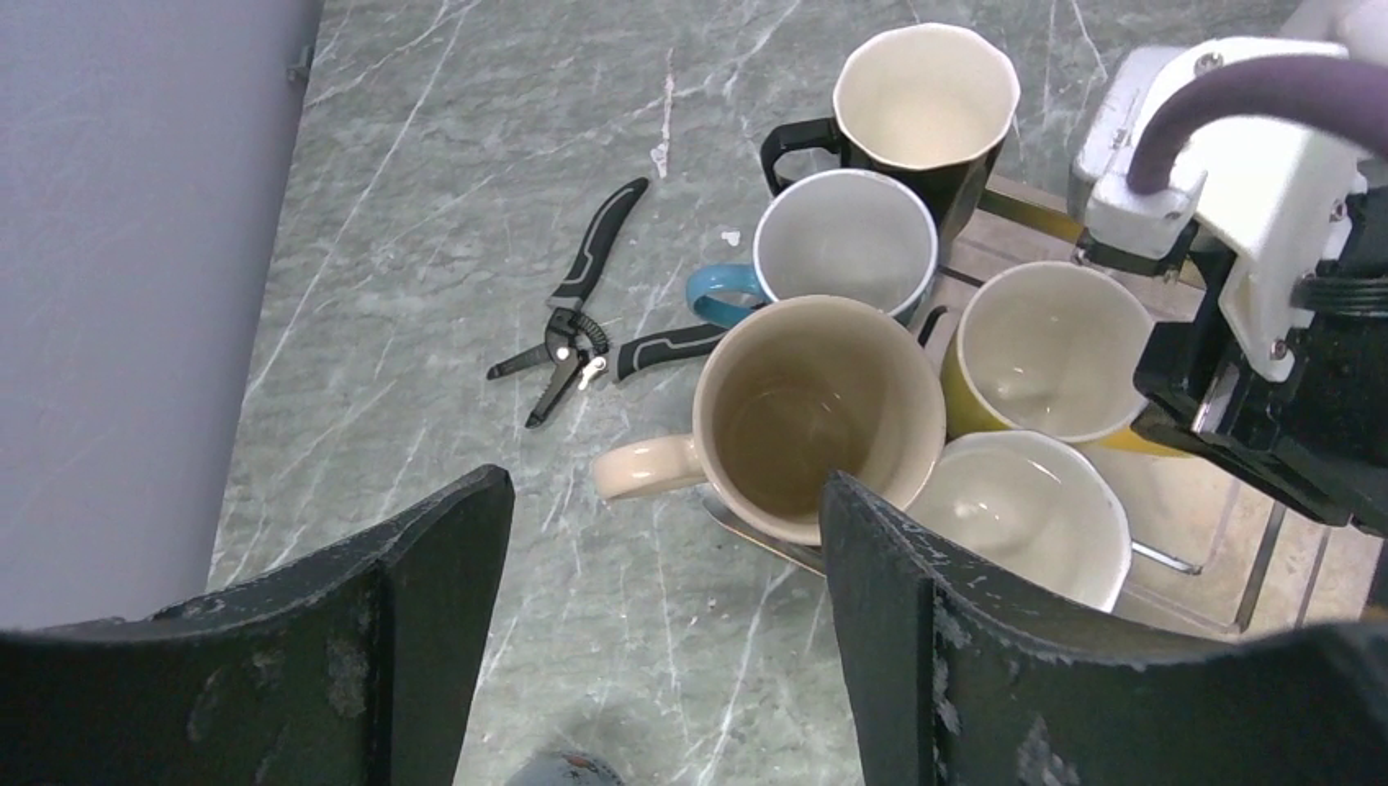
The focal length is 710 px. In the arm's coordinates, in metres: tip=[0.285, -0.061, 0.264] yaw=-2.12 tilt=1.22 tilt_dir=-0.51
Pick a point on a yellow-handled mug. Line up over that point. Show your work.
Yellow-handled mug: pixel (1048, 343)
Where the gripper would land: (731, 580)
Gap right in the picture ≈ 0.152 m
Gap up in the picture ≈ 0.101 m
Picture right, in the arm's axes = (cos(yaw), sin(yaw)) = (cos(-2.12), sin(-2.12)) = (-0.522, -0.853)
Picture up, in the arm's axes = (-sin(yaw), cos(yaw)) = (0.853, -0.522)
Move = gap right * picture right + gap up * picture up = 0.152 * (-0.522, -0.853) + 0.101 * (0.853, -0.522) = (0.007, -0.182) m
Target = tip + move = (0.285, -0.061) + (0.007, -0.182) = (0.292, -0.243) m
Distance to move = sqrt(0.007^2 + (-0.182)^2) = 0.182 m
Lined up before the move (within 0.02 m)? 0.182 >= 0.02, so no
